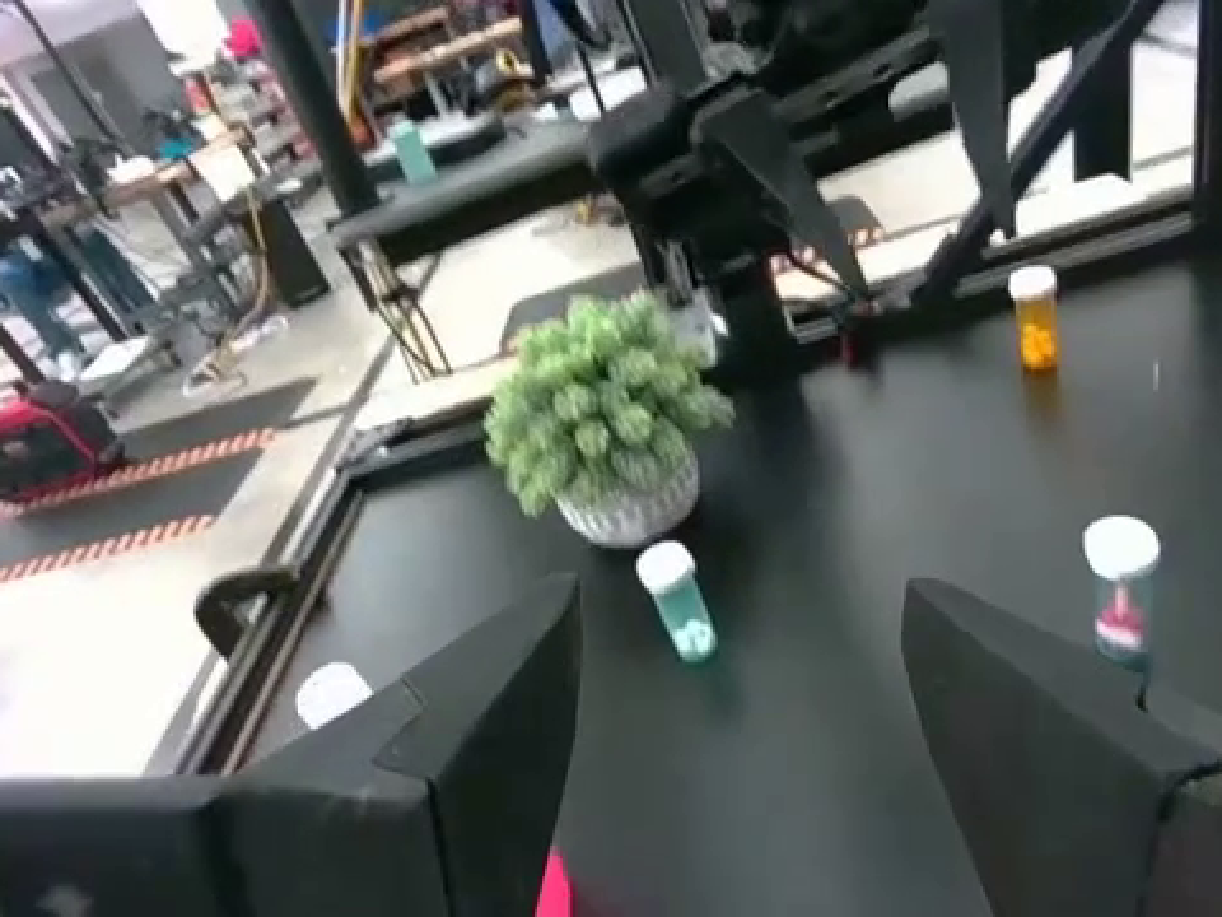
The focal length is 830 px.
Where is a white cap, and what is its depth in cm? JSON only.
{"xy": [1118, 538], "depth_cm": 34.9}
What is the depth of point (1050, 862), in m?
0.073
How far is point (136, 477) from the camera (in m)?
3.100
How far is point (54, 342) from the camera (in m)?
3.747
